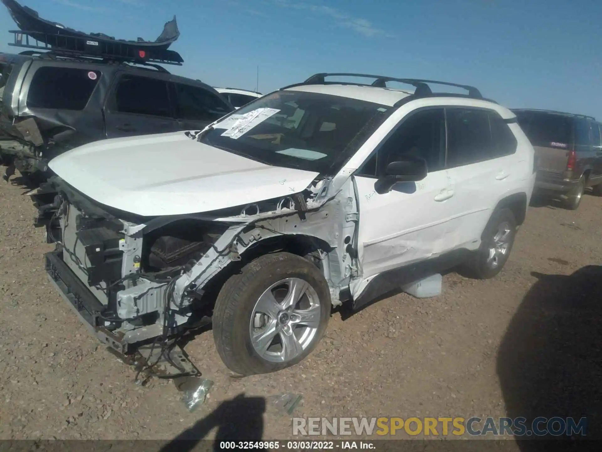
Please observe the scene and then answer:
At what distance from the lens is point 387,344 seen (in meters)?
3.90

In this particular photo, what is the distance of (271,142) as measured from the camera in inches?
152

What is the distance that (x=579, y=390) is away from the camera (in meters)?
3.53

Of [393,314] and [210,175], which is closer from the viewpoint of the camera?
[210,175]

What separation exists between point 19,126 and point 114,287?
4217mm

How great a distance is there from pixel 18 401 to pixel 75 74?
4.81 m

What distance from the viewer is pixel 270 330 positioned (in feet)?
10.5

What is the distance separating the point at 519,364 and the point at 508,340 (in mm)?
400

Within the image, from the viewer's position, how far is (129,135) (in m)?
6.61

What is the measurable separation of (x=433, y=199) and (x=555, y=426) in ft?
6.04

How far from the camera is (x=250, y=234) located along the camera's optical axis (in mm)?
2904

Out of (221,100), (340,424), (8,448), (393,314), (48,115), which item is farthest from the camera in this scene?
(221,100)

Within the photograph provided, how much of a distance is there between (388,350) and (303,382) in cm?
88

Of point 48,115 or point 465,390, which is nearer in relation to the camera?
point 465,390

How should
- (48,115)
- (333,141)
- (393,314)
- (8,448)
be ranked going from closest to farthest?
(8,448) < (333,141) < (393,314) < (48,115)

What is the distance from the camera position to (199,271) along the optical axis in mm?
2746

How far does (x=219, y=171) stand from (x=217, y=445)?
5.49ft

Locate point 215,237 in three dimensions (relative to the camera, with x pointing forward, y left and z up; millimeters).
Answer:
(2820, 512, -67)

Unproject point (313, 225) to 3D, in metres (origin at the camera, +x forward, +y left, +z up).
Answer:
(3.18, -0.08, 0.01)

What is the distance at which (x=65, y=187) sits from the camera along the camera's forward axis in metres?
3.19

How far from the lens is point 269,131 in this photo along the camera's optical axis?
13.1 ft

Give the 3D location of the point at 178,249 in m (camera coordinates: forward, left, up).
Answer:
(2.92, 0.76, -0.14)

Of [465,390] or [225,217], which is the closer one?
[225,217]
